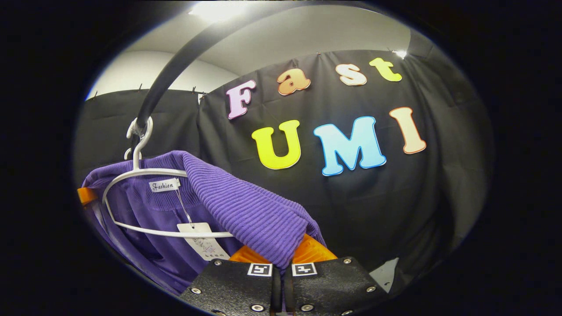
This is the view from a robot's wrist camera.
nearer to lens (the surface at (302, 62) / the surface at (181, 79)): surface at (302, 62)
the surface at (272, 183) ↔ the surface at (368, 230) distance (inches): 26.0
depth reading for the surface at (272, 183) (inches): 33.4
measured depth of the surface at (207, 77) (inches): 63.7
